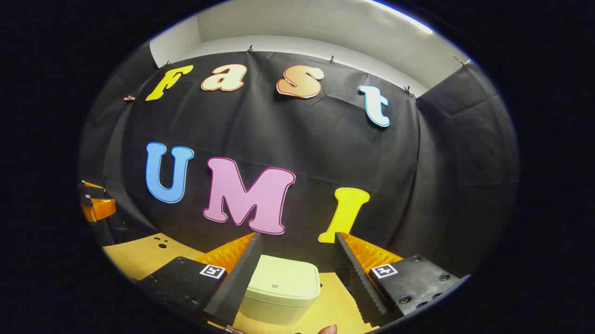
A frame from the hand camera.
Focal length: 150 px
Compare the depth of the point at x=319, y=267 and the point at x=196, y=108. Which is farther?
the point at x=319, y=267

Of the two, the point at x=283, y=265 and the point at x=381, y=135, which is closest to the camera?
the point at x=283, y=265

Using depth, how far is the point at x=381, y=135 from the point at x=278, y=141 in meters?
0.448 m

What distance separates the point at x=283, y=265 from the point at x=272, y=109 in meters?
0.615 m

